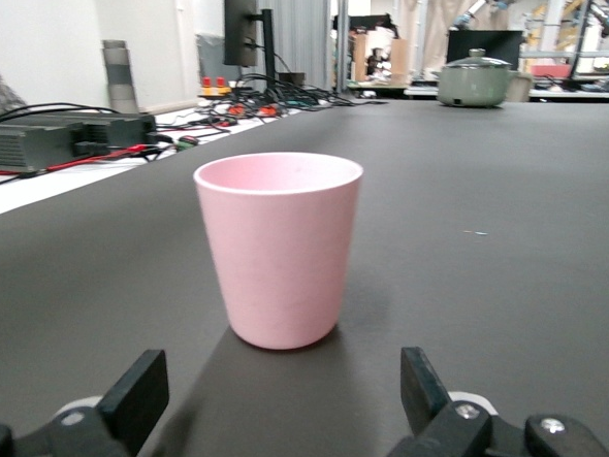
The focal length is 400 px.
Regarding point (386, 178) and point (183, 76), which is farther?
point (183, 76)

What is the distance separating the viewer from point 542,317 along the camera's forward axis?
212 millimetres

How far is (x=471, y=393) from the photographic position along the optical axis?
0.535ft

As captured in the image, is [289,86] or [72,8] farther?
[72,8]

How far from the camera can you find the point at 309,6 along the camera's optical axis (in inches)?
107.13

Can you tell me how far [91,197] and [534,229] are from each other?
1.430 ft

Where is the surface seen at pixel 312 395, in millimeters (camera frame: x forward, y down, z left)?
(164, 69, -3)

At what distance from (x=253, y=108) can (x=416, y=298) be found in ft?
3.759

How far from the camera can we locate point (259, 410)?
157 mm

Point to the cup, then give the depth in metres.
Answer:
(277,248), 0.162 metres

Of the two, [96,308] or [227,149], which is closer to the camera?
[96,308]

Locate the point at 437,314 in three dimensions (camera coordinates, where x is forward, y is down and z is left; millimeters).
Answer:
(217, 47, -73)

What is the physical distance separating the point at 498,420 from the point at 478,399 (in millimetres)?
54

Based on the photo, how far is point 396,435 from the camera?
14.5cm

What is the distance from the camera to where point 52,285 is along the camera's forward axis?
9.97 inches

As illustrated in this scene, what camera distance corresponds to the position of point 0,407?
0.161 metres

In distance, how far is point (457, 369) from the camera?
17.6cm

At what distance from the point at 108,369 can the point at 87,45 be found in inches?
116.24
